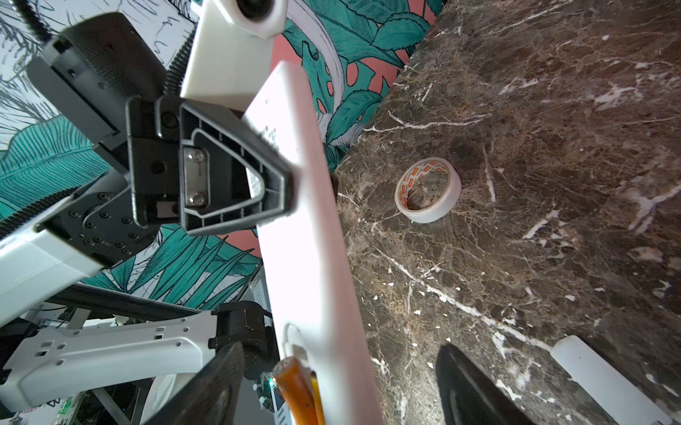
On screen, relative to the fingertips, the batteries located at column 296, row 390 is lower.
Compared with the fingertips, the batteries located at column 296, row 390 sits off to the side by 1.5 centimetres to the left.
